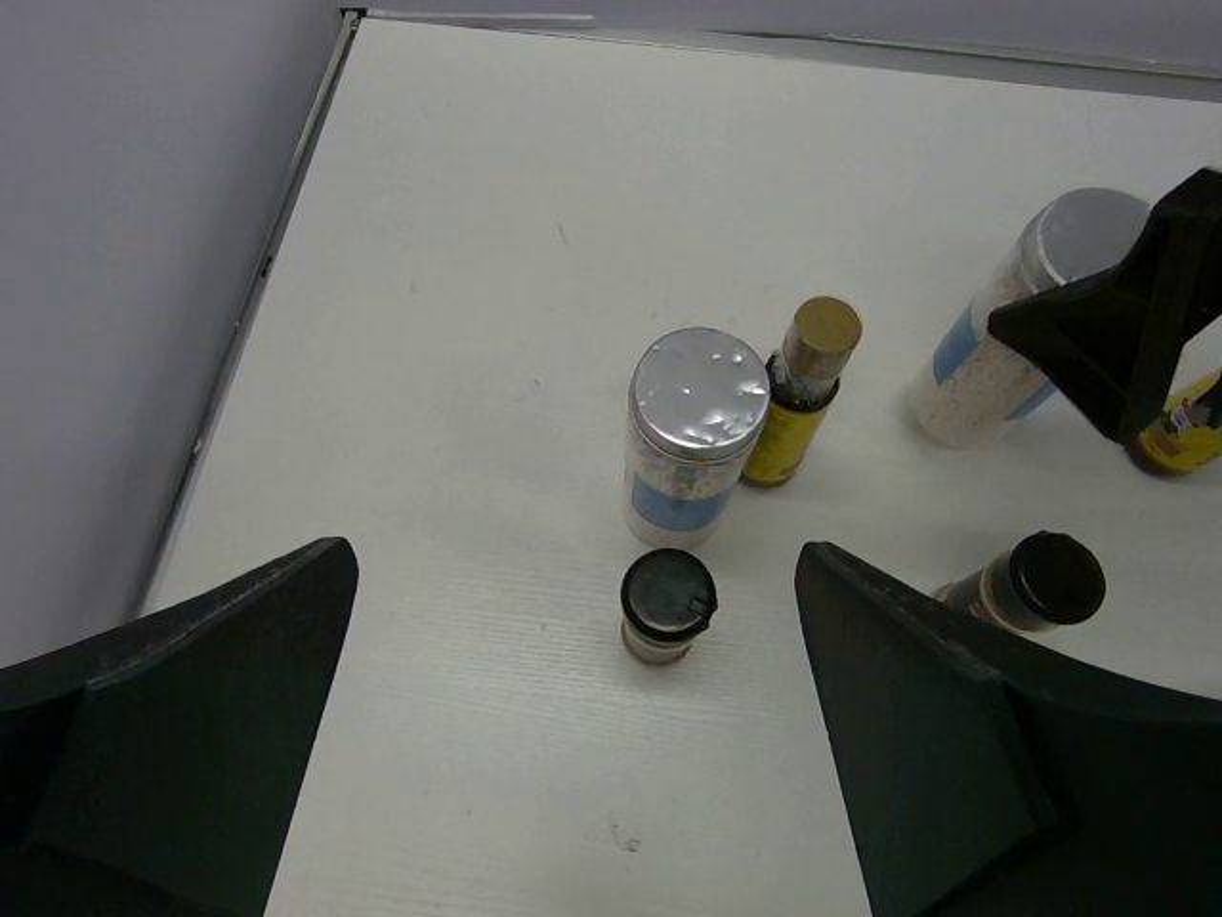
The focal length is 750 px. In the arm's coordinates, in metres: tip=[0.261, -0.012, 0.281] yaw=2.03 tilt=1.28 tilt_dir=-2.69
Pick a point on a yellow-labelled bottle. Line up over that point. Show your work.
Yellow-labelled bottle: at (1180, 440)
Going straight down, the gripper lands at: (593, 700)
Error right in the picture ≈ 0.328 m
Error up in the picture ≈ 0.136 m
Picture right, in the arm's axes = (cos(yaw), sin(yaw)) = (cos(2.03), sin(2.03)) = (-0.443, 0.896)
Picture up, in the arm's axes = (-sin(yaw), cos(yaw)) = (-0.896, -0.443)
Move = error right * picture right + error up * picture up = 0.328 * (-0.443, 0.896) + 0.136 * (-0.896, -0.443) = (-0.267, 0.234) m
Target = tip + move = (0.261, -0.012) + (-0.267, 0.234) = (-0.006, 0.222) m
Length of the move = sqrt((-0.267)^2 + 0.234^2) = 0.355 m
Lined up before moving (within 0.02 m)? 0.355 >= 0.02, so no
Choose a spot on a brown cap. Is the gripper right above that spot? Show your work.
Brown cap: at (825, 333)
Going straight down, the gripper lands at: (593, 700)
Error right in the picture ≈ 0.097 m
Error up in the picture ≈ 0.131 m
Picture right, in the arm's axes = (cos(yaw), sin(yaw)) = (cos(2.03), sin(2.03)) = (-0.443, 0.896)
Picture up, in the arm's axes = (-sin(yaw), cos(yaw)) = (-0.896, -0.443)
Move = error right * picture right + error up * picture up = 0.097 * (-0.443, 0.896) + 0.131 * (-0.896, -0.443) = (-0.160, 0.029) m
Target = tip + move = (0.261, -0.012) + (-0.160, 0.029) = (0.101, 0.017) m
Length of the move = sqrt((-0.160)^2 + 0.029^2) = 0.163 m
Lined up (within 0.02 m)? 0.163 >= 0.02, so no
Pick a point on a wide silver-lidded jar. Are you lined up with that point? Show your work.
Wide silver-lidded jar: at (697, 392)
Going straight down, the gripper lands at: (593, 700)
Error right in the picture ≈ 0.043 m
Error up in the picture ≈ 0.103 m
Picture right, in the arm's axes = (cos(yaw), sin(yaw)) = (cos(2.03), sin(2.03)) = (-0.443, 0.896)
Picture up, in the arm's axes = (-sin(yaw), cos(yaw)) = (-0.896, -0.443)
Move = error right * picture right + error up * picture up = 0.043 * (-0.443, 0.896) + 0.103 * (-0.896, -0.443) = (-0.111, -0.007) m
Target = tip + move = (0.261, -0.012) + (-0.111, -0.007) = (0.150, -0.019) m
Length of the move = sqrt((-0.111)^2 + (-0.007)^2) = 0.111 m
Lined up (within 0.02 m)? 0.111 >= 0.02, so no
